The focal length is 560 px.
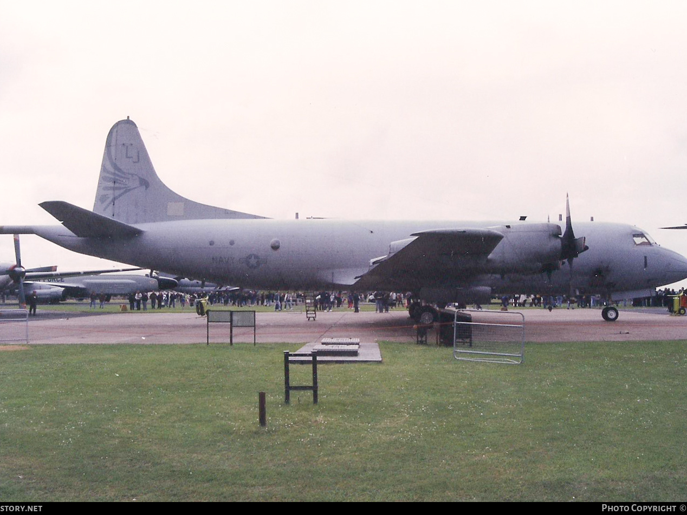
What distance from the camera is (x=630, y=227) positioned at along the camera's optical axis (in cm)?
2293

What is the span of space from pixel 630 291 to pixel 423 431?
63.6ft

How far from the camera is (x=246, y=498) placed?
4671 mm

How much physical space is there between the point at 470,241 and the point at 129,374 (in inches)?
448

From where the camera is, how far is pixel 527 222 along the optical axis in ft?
64.2

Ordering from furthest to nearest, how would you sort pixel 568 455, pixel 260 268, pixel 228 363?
1. pixel 260 268
2. pixel 228 363
3. pixel 568 455

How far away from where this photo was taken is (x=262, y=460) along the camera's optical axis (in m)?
5.66

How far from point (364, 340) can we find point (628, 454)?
11.1m

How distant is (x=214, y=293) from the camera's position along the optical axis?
2488 inches

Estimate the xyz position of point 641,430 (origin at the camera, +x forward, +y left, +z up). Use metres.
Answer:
(6.68, -3.55, -2.07)

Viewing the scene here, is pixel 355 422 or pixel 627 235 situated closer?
pixel 355 422

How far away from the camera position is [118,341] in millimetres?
16774

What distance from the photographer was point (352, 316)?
30.5 metres

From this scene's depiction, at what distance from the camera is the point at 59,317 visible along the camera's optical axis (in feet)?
106

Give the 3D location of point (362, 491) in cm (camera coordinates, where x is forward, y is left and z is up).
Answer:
(481, -16, -201)

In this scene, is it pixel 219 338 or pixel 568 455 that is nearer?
pixel 568 455

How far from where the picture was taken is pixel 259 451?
5940 mm

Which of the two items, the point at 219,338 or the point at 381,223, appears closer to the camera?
the point at 219,338

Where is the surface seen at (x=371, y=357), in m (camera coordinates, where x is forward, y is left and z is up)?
(12.37, -0.61, -2.20)

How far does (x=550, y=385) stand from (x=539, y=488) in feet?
16.0

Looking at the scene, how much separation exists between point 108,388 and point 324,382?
11.9ft

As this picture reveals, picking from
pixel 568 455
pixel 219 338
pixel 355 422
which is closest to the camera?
pixel 568 455

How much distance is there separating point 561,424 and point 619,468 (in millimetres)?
1556
